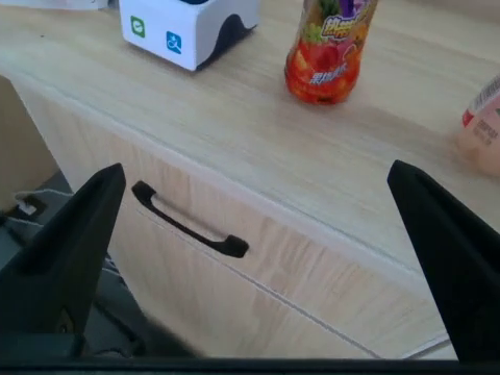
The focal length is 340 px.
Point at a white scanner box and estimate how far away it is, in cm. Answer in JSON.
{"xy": [183, 25], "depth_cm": 29.8}
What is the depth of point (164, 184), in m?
0.317
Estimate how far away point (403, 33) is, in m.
0.391
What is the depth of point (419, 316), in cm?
23.8
